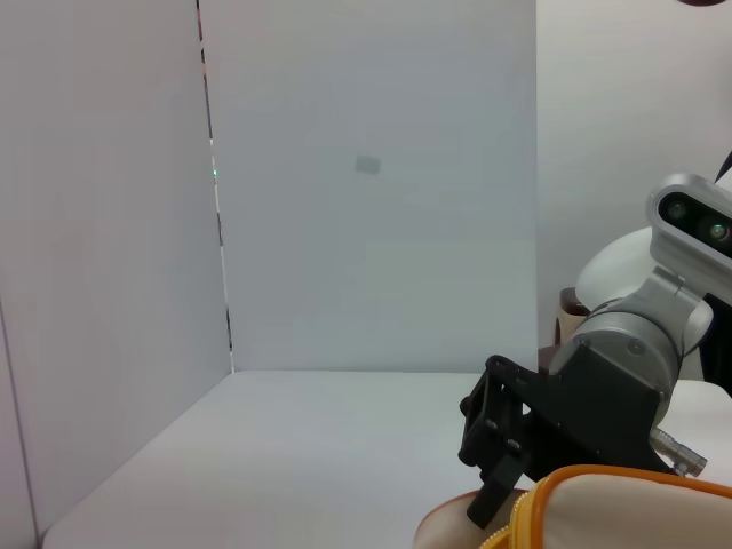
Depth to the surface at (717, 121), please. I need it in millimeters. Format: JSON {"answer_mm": 2267}
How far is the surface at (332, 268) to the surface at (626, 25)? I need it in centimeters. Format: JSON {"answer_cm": 182.6}
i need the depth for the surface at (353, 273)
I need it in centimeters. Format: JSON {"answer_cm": 86.9}
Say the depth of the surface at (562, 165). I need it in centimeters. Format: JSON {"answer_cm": 238.3}
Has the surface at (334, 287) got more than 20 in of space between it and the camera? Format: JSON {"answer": true}
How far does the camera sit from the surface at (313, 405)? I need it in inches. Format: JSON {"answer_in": 30.8}
